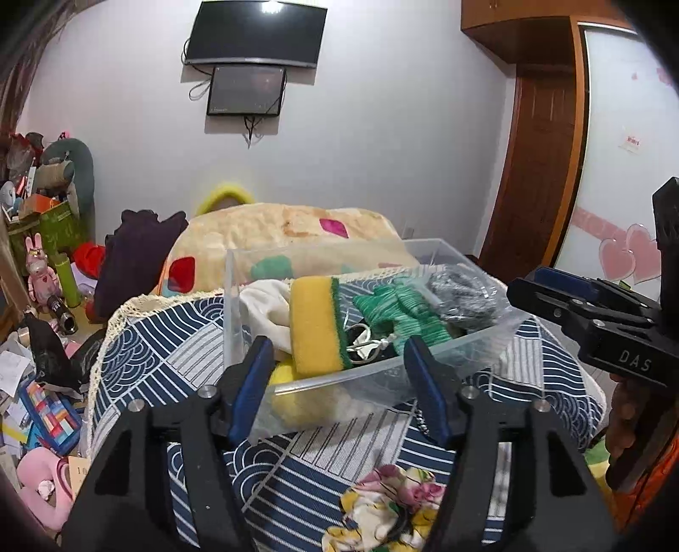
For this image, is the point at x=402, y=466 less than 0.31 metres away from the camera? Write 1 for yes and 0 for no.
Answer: 1
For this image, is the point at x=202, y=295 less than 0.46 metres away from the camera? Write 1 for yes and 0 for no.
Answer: 1
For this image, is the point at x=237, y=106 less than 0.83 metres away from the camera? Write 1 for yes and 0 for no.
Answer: 0
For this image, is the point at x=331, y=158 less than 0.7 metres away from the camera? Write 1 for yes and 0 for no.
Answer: 0
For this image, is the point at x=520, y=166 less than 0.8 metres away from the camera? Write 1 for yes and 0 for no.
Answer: 0
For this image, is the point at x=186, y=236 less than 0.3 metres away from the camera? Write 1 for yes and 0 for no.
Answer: 0
